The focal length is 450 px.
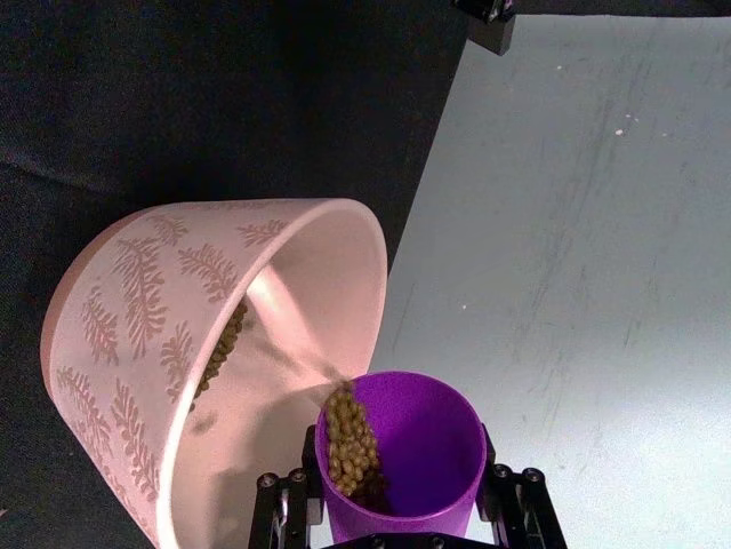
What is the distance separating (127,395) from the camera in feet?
0.37

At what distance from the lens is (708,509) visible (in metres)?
0.59

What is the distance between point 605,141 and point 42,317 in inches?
29.42

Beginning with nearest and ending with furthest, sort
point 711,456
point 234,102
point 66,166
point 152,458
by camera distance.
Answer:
point 152,458 < point 66,166 < point 234,102 < point 711,456

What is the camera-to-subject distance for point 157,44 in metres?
0.15

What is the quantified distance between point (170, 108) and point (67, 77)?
3.9 cm

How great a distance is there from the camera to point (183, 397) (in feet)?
0.34

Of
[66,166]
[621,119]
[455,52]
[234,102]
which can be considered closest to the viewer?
[66,166]

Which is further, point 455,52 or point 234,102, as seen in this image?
point 455,52

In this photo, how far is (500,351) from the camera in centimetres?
69.8

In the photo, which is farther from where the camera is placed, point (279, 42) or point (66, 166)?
point (279, 42)

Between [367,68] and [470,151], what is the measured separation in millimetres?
493

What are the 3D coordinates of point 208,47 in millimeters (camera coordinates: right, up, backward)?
(-61, 89, -175)

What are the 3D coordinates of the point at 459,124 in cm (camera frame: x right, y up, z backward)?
(16.1, 25.6, -75.9)

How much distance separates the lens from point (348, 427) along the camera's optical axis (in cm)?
15.9

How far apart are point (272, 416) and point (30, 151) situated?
0.476 ft

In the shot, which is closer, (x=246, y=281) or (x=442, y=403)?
(x=246, y=281)

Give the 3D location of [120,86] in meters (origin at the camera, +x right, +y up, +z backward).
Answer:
(-0.081, 0.063, -0.148)

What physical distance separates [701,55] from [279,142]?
72.8 cm

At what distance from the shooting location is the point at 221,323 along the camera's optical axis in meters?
0.11

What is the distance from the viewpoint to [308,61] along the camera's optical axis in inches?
9.27

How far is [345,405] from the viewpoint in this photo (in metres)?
0.16

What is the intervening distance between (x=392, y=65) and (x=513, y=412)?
54.8 cm
